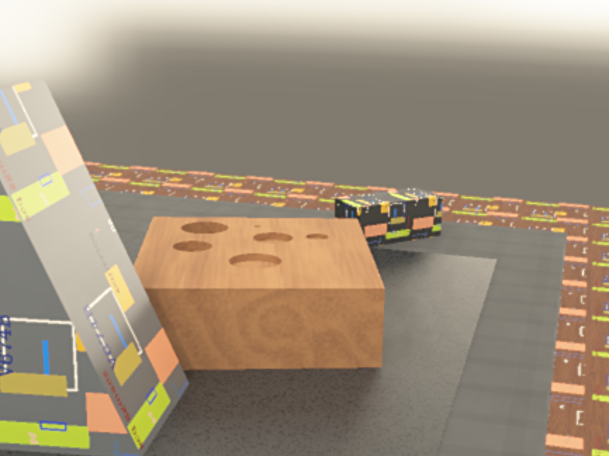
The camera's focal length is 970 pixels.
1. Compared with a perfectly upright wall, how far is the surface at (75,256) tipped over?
24°
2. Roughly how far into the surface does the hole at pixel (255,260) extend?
5 millimeters
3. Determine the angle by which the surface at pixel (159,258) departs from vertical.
90°
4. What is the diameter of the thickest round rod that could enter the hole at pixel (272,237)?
29 millimeters
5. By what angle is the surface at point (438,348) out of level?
0°
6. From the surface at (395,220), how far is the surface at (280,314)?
307 millimeters
